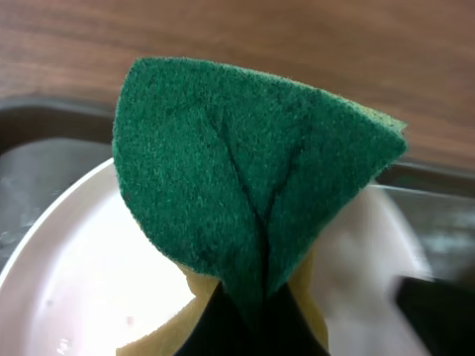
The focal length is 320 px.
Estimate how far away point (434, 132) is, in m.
0.215
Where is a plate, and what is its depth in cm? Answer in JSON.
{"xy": [90, 290], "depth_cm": 13.8}
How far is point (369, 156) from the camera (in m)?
0.079
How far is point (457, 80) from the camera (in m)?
0.230
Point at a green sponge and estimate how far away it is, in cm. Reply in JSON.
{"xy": [248, 151], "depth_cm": 7.8}
